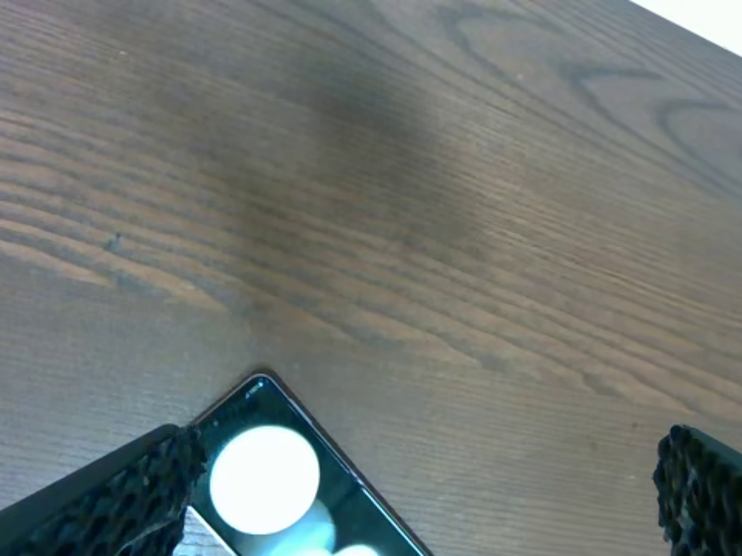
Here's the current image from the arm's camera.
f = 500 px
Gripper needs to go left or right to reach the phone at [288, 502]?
left
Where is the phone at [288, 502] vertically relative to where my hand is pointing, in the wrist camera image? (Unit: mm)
down by 155
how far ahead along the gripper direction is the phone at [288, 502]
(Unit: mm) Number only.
118
